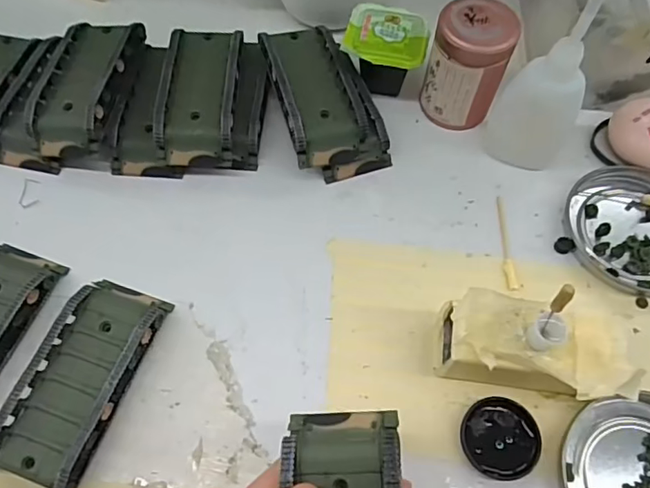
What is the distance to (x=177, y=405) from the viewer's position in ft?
0.841

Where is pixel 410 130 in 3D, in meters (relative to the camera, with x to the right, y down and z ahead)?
(0.054, -0.071, 0.333)

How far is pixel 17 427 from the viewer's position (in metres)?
0.240

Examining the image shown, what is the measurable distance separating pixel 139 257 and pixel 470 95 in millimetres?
209

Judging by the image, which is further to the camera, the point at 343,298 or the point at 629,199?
the point at 629,199

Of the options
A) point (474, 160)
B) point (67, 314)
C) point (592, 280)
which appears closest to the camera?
point (67, 314)

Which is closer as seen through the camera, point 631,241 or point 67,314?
point 67,314

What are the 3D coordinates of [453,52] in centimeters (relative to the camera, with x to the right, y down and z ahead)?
(7.0, -10.5, 28.9)

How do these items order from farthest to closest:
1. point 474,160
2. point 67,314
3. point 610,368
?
point 474,160 → point 67,314 → point 610,368

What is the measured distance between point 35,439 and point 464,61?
0.930 ft

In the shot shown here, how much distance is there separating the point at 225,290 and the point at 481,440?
14.8 cm

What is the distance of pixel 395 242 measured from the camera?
0.978 feet

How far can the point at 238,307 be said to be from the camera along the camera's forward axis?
11.02 inches

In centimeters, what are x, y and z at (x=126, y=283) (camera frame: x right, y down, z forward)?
(-10.6, 2.1, 28.3)

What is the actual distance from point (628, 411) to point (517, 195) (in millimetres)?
128

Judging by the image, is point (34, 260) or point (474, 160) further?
point (474, 160)

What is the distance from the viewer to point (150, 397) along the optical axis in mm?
258

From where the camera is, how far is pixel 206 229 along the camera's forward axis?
0.304 metres

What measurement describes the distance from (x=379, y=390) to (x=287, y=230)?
102 mm

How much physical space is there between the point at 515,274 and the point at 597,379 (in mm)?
73

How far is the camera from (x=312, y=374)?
0.264 metres

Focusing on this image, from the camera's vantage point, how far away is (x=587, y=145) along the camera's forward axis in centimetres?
33.2

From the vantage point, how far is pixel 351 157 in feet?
1.019
